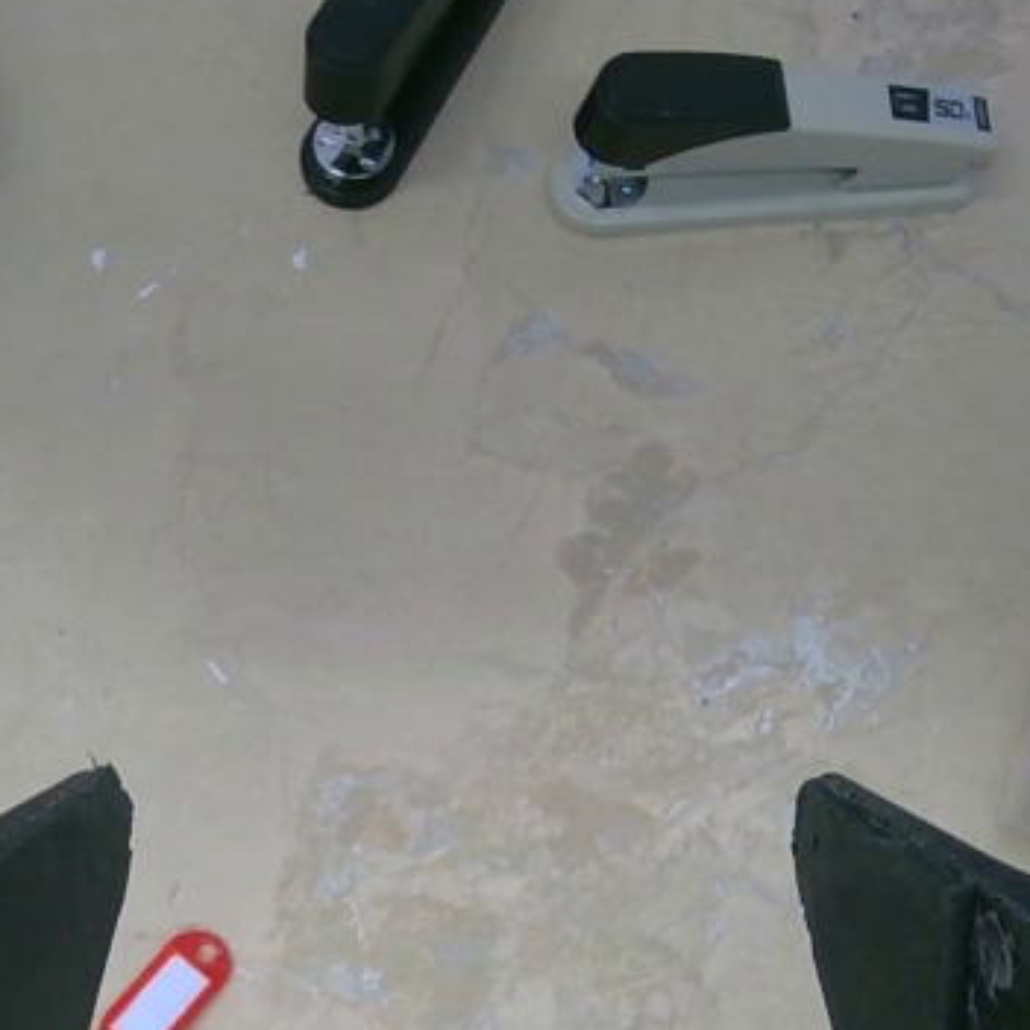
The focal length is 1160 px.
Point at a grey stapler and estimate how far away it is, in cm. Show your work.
Pixel: (691, 136)
Endpoints: (576, 143), (993, 143)
Size in pixels = 993 - 576 = 417 px
Real size: about 14.6 cm
Depth = focal length * real size / size in pixels = 1160 * 14.6 / 417 = 40.6 cm
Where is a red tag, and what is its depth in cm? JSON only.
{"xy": [189, 972], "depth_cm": 36.4}
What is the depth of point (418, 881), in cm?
37.4
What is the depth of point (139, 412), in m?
0.400
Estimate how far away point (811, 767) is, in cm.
38.4
